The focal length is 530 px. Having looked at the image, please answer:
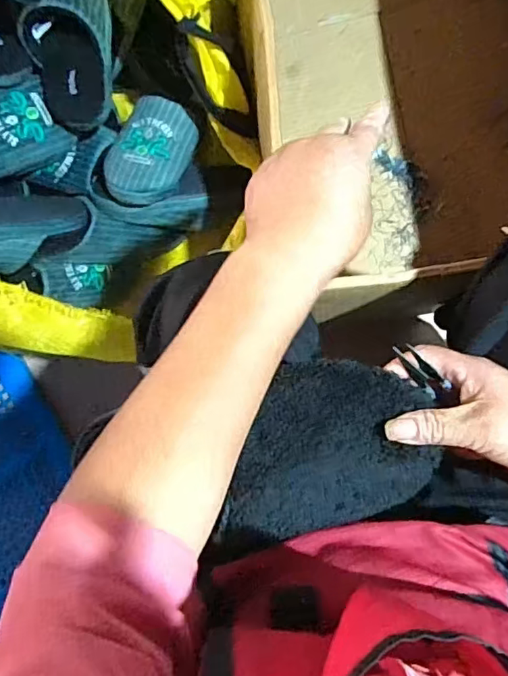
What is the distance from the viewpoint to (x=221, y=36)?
0.727m

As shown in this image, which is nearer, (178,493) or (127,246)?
(178,493)

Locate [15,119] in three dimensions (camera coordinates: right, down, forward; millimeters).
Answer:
(-313, -287, 707)

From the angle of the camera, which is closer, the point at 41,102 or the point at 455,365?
the point at 455,365

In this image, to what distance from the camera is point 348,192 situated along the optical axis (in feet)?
1.060

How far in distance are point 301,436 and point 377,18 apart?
76.9cm

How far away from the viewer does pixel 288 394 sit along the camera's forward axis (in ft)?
1.221

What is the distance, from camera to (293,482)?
35.9 centimetres

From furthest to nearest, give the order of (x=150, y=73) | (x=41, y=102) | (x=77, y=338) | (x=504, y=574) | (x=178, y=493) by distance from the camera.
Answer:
(x=150, y=73), (x=41, y=102), (x=77, y=338), (x=504, y=574), (x=178, y=493)

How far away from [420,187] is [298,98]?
24.7 centimetres

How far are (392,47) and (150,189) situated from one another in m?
0.451

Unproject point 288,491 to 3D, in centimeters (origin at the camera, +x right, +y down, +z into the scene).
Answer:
(2.4, 10.4, 35.9)

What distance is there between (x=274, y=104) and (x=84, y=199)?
1.122ft

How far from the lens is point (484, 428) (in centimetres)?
32.9

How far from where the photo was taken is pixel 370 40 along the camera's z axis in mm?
840

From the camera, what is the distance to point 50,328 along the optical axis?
2.006 ft

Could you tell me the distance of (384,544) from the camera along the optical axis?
0.350 m

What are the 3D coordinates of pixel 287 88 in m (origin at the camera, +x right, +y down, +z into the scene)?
(0.055, -0.409, 0.868)

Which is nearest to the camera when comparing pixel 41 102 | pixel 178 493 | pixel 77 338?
pixel 178 493

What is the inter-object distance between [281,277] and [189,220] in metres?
0.522

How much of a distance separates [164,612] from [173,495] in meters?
0.055

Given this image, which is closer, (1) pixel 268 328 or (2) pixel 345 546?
(1) pixel 268 328

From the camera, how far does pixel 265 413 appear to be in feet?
1.210
